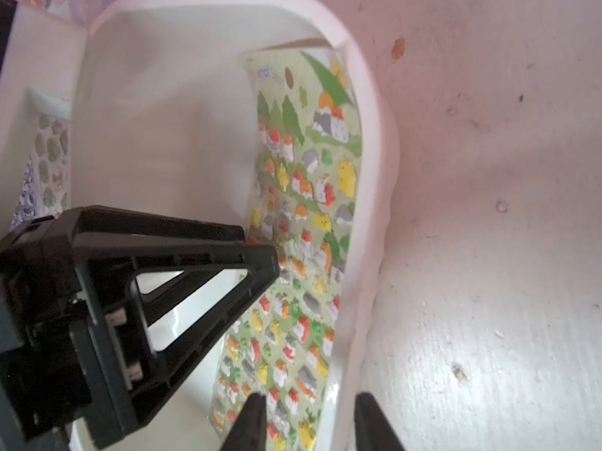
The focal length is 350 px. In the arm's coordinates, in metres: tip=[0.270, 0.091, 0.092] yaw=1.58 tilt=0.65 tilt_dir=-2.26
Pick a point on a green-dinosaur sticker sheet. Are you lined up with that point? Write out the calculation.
Green-dinosaur sticker sheet: at (302, 200)
Where the gripper would land if it went straight down: (348, 373)
Offset right in the picture ≈ -0.050 m
Offset up in the picture ≈ 0.052 m
Picture right, in the arm's axes = (cos(yaw), sin(yaw)) = (cos(1.58), sin(1.58)) = (-0.009, 1.000)
Picture up, in the arm's axes = (-sin(yaw), cos(yaw)) = (-1.000, -0.009)
Move = offset right × picture right + offset up × picture up = -0.050 × (-0.009, 1.000) + 0.052 × (-1.000, -0.009) = (-0.052, -0.050) m
New position = tip + move = (0.270, 0.091) + (-0.052, -0.050) = (0.218, 0.041) m
Distance to move = √((-0.052)² + (-0.050)²) = 0.072 m
Lined up (within 0.02 m)? 0.072 ≥ 0.02, so no
